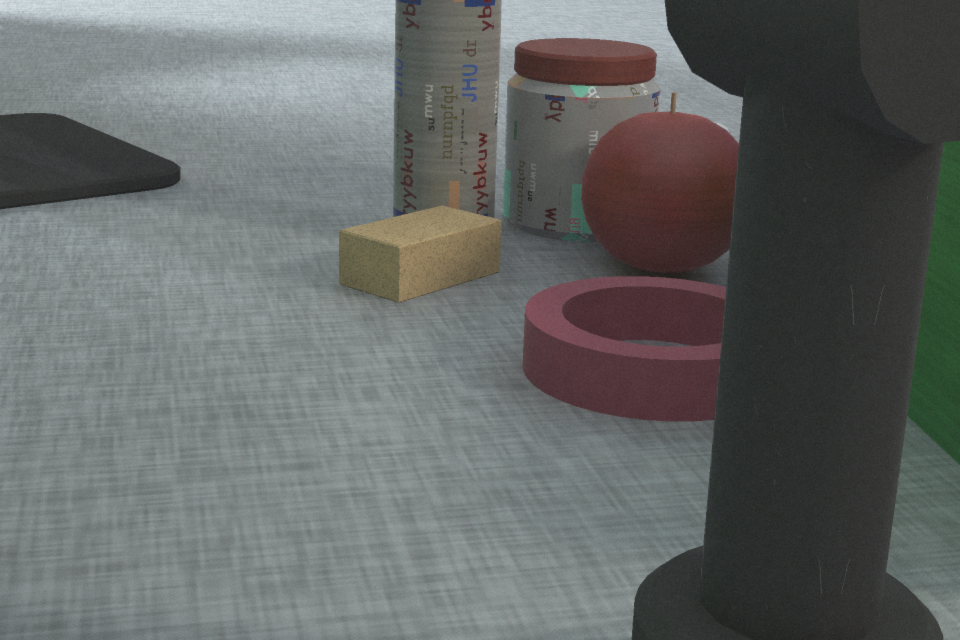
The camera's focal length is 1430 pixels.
> The jar seen at column 566, row 124: more than 100 cm from the lens or not?
Options: Yes | No
No
> Report the depth value at the spot at column 810, row 63.
Options: 26.9 cm | 51.6 cm
26.9 cm
> Which object lies further away from the lens, the box seen at column 419, row 252 or the spot at column 591, row 635?
Options: the box seen at column 419, row 252 | the spot at column 591, row 635
the box seen at column 419, row 252
> Is the distance from the camera to the spot at column 711, row 330 greater than the distance to the spot at column 517, row 172?
Options: Yes | No
No
> does the spot at column 714, row 149 exceed 28 cm in distance from the camera
Options: Yes | No
Yes
